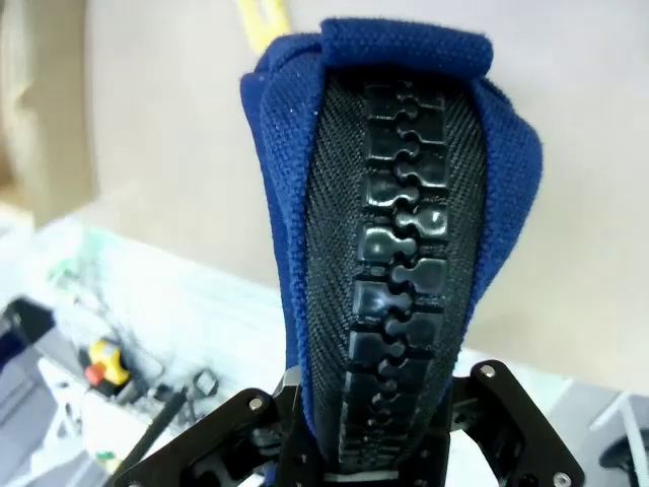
What's the depth to the surface at x=332, y=246? Roughly is fine.

6 cm.

What's the depth to the pouch located at x=305, y=202? Roughly is fine.

6 cm.

What's the depth to the surface at x=28, y=235? Roughly is fine.

52 cm.

What's the depth to the surface at x=432, y=269? Roughly is fine.

6 cm.

What's the depth to the surface at x=19, y=114? Roughly is fine.

20 cm.

What's the depth to the surface at x=40, y=326? Roughly is fine.

162 cm.

